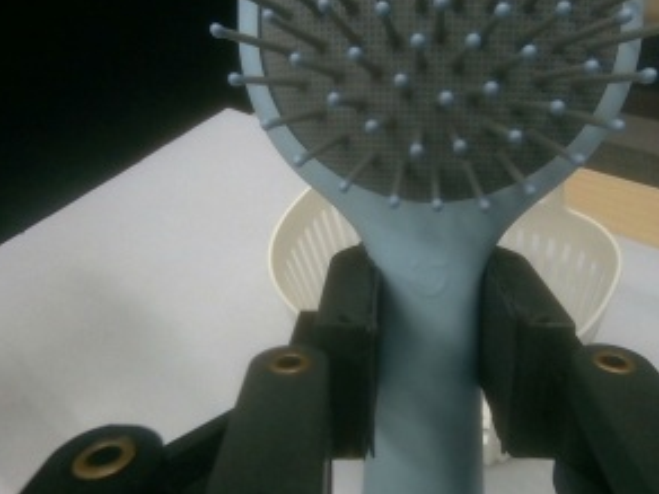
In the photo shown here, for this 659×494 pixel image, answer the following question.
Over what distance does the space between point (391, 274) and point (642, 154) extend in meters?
1.690

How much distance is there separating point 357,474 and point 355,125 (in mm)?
220

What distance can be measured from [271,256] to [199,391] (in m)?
0.128

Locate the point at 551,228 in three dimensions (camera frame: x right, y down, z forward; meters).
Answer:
(0.110, -0.009, 0.231)

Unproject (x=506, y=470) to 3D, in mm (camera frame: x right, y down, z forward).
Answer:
(91, 114, 240)

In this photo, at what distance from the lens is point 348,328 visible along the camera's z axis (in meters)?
0.075

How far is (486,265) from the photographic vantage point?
9.2cm

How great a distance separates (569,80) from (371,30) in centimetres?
3.4

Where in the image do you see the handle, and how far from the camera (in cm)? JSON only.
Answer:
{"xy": [427, 319], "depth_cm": 8.9}

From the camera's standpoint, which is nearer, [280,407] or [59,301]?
[280,407]

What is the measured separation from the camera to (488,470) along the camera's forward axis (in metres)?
0.242

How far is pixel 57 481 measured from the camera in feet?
0.187

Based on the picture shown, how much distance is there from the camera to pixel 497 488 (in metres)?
0.235

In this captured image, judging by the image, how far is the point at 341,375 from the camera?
0.251 feet

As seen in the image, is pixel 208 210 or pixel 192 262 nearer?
pixel 192 262

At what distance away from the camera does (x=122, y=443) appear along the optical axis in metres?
0.063

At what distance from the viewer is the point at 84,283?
405 mm

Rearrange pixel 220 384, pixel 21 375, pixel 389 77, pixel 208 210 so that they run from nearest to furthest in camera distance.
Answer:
pixel 389 77 → pixel 220 384 → pixel 21 375 → pixel 208 210
